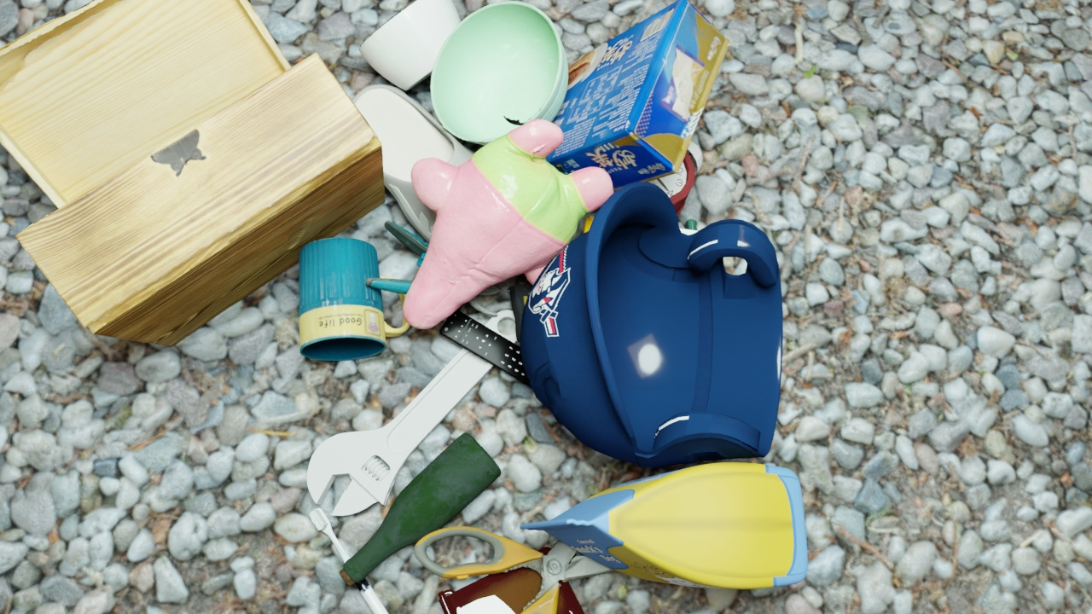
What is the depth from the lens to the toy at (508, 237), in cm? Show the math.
Edge pixels: (410, 287), (613, 193)
Actual size across the view ≈ 21.4 cm
Size in pixels = √((613 - 410)² + (287 - 193)²) = 224 px
Focal length ≈ 780 px
Distance = focal length × actual size / size in pixels = 780 × 21.4 / 224 = 74.5 cm
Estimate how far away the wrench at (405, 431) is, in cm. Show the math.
Edge pixels: (308, 492), (515, 339)
Actual size across the view ≈ 26.0 cm
Size in pixels = √((515 - 308)² + (492 - 339)²) = 257 px
Distance = focal length × actual size / size in pixels = 780 × 26.0 / 257 = 78.9 cm
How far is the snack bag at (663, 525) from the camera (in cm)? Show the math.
Edge pixels: (521, 525), (804, 525)
Actual size across the view ≈ 24.7 cm
Size in pixels = 804 - 521 = 283 px
Distance = focal length × actual size / size in pixels = 780 × 24.7 / 283 = 68.1 cm
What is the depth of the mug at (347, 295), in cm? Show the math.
Edge pixels: (348, 237), (348, 360)
Actual size across the view ≈ 12.5 cm
Size in pixels = 360 - 237 = 123 px
Distance = focal length × actual size / size in pixels = 780 × 12.5 / 123 = 79.3 cm
